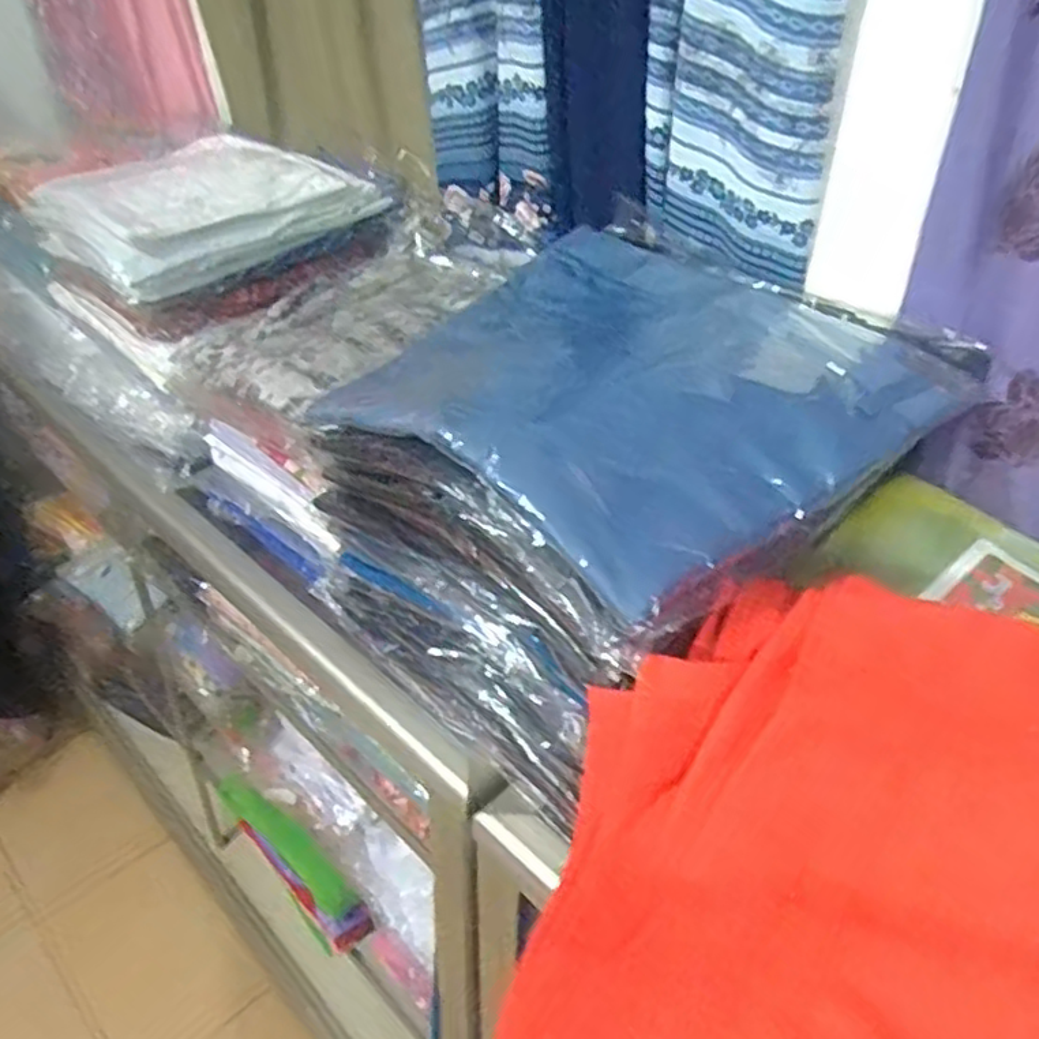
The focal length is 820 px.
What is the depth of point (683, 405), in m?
0.523
